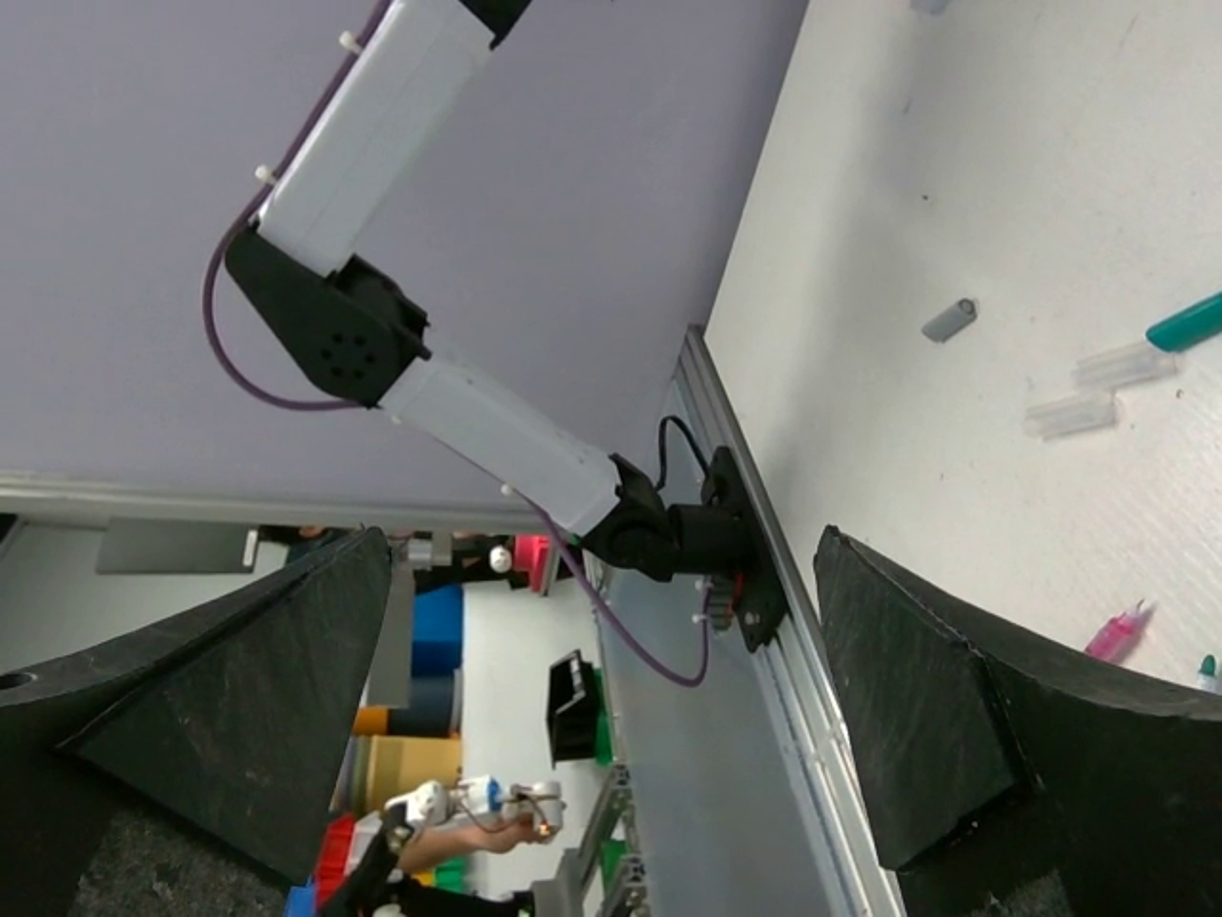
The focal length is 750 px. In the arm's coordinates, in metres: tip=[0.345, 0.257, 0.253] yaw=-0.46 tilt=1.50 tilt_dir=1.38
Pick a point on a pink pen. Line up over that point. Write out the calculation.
Pink pen: pixel (1117, 635)
Spot straight below the gripper: right of the image
Gap right in the image ≈ -0.101 m
Gap up in the image ≈ 0.012 m
Image right, in the arm's axes = (cos(yaw), sin(yaw)) = (cos(-0.46), sin(-0.46)) = (0.896, -0.444)
Image up, in the arm's axes = (-sin(yaw), cos(yaw)) = (0.444, 0.896)
Move = gap right × image right + gap up × image up = -0.101 × (0.896, -0.444) + 0.012 × (0.444, 0.896) = (-0.085, 0.056) m
Goal = tip + move = (0.345, 0.257) + (-0.085, 0.056) = (0.260, 0.313) m
Distance to move = √((-0.085)² + 0.056²) = 0.102 m
Lined up already (within 0.02 m)? 0.102 ≥ 0.02, so no
